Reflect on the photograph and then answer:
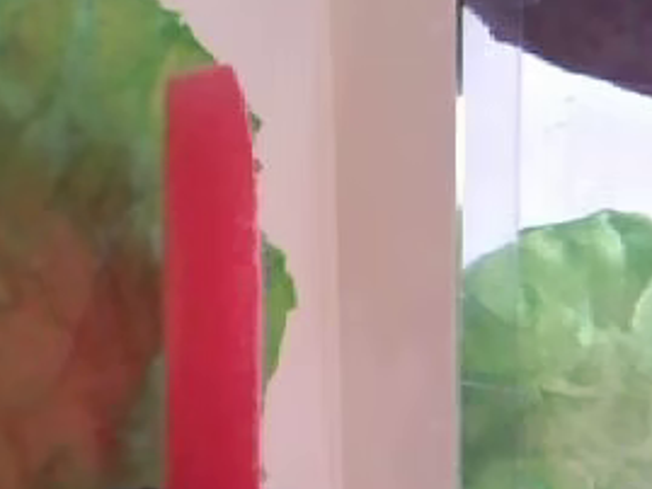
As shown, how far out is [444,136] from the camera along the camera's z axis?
0.804 feet

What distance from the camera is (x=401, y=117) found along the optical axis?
0.808 feet

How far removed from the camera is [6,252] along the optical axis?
0.149 m

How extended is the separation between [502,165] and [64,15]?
0.435 ft

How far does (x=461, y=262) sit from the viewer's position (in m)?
0.274

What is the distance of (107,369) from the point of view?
0.547ft

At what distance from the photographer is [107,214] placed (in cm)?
16.5

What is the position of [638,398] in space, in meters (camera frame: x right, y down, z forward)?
(0.075, 0.037, 0.297)

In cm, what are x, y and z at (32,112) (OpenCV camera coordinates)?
(-3.8, -1.7, 15.1)

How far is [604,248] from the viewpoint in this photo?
0.962ft

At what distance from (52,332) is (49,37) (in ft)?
0.129

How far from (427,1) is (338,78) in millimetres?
24

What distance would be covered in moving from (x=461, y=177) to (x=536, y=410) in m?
0.083

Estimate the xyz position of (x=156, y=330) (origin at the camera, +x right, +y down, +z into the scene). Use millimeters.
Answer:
(-25, 13, 175)

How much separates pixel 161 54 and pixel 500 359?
0.158 meters

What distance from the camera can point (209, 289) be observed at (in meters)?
0.103

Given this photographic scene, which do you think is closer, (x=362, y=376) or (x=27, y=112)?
(x=27, y=112)

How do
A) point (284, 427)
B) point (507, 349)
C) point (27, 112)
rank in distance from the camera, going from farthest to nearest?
point (507, 349)
point (284, 427)
point (27, 112)

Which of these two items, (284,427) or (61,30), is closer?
(61,30)

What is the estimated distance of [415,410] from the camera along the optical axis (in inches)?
10.30

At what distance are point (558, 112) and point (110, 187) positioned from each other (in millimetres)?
226

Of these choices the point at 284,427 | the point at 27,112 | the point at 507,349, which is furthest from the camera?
the point at 507,349

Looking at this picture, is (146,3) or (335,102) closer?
(146,3)
